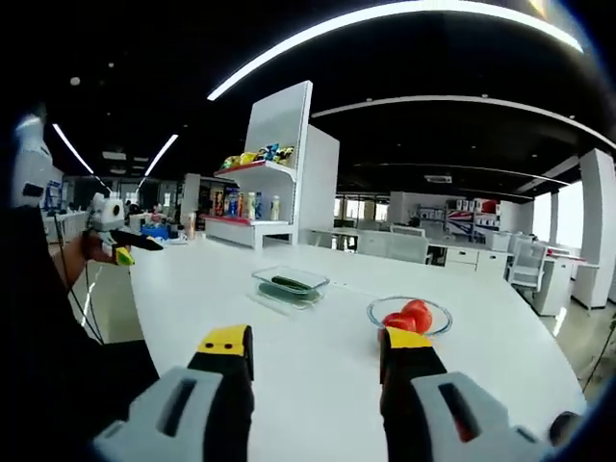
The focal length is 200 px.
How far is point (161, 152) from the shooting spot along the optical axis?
4116 mm

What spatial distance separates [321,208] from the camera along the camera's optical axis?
376.4 centimetres

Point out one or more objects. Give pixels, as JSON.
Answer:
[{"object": "clear bowl", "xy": [377, 310]}]

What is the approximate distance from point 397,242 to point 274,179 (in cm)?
99.4

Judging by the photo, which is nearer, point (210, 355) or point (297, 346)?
point (210, 355)

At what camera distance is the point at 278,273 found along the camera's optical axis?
611 mm

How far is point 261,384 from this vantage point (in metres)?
0.234

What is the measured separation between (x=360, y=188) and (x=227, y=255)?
5418mm

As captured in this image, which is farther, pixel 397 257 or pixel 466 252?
pixel 466 252

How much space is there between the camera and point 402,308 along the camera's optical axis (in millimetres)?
379

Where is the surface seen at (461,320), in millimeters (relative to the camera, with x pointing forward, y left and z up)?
(413, -386, -244)

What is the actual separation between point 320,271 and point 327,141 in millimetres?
3442

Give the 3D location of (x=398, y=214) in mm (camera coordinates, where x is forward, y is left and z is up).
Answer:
(5764, -2375, 526)

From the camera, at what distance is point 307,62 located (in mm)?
1928

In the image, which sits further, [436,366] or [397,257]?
[397,257]

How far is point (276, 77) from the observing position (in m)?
2.240

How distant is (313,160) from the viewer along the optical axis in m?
3.408

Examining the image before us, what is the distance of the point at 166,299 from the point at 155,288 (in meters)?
0.098
